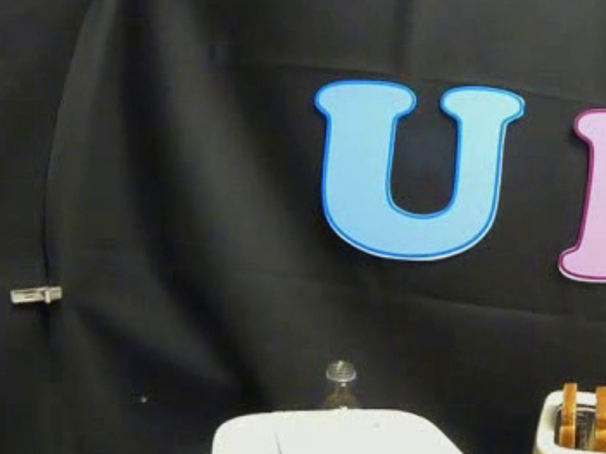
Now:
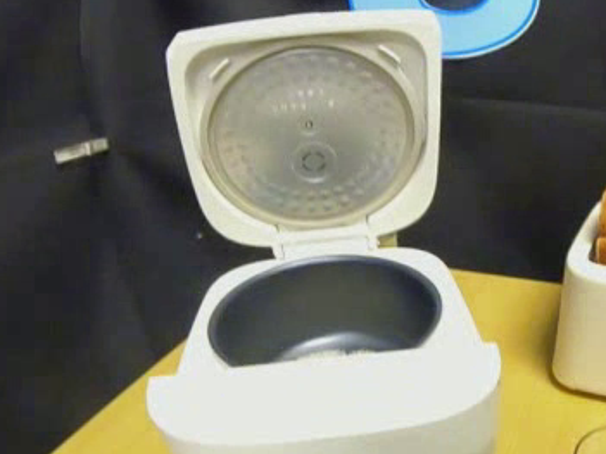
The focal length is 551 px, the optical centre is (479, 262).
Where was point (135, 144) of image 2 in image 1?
[89, 298]
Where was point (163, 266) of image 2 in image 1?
[107, 425]
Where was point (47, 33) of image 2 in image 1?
[22, 162]
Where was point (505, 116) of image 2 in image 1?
[458, 317]
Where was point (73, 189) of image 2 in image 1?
[26, 330]
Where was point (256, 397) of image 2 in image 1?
out of view
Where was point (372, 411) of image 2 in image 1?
out of view
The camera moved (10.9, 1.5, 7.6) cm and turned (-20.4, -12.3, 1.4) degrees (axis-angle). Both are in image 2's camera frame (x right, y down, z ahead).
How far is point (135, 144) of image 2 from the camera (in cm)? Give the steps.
Same point in image 1: (89, 298)
Lens distortion: too large to triangulate
Depth by eye ≈ 82.6 cm
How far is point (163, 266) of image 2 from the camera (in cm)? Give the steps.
Same point in image 1: (107, 425)
Lens distortion: too large to triangulate
Depth by eye ≈ 92.4 cm
